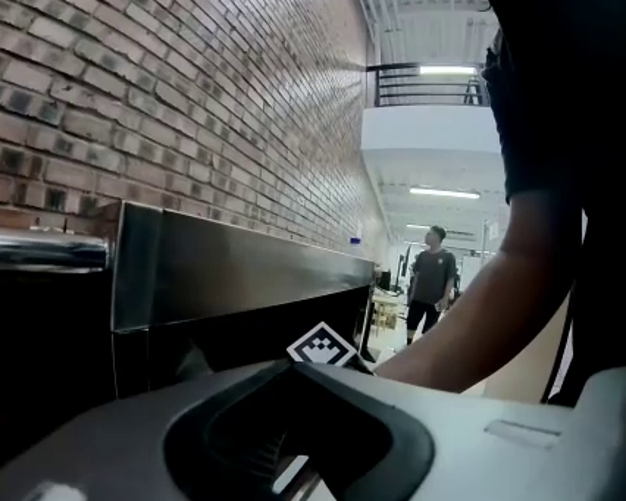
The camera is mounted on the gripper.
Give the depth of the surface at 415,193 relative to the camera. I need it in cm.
Close to 384.7 centimeters.
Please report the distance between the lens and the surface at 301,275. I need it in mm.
290 millimeters, roughly.
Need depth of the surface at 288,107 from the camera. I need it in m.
1.063 meters from the camera.
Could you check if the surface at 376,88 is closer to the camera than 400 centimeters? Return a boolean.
True
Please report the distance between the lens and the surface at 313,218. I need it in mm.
It's 1519 millimeters away.
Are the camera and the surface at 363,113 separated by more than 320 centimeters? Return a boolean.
False
